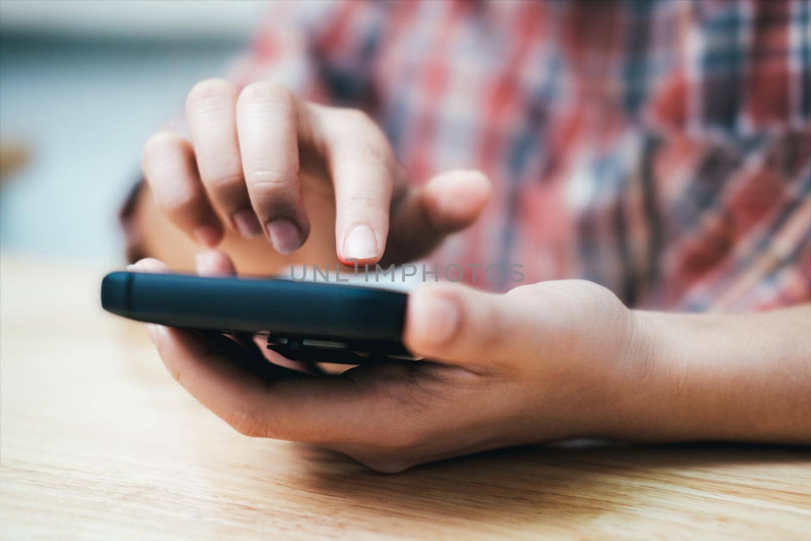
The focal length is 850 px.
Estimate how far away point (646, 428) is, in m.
0.299
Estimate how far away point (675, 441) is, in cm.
30.9
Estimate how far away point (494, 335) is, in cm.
21.7
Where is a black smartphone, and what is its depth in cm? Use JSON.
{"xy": [269, 313], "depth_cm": 21.3}
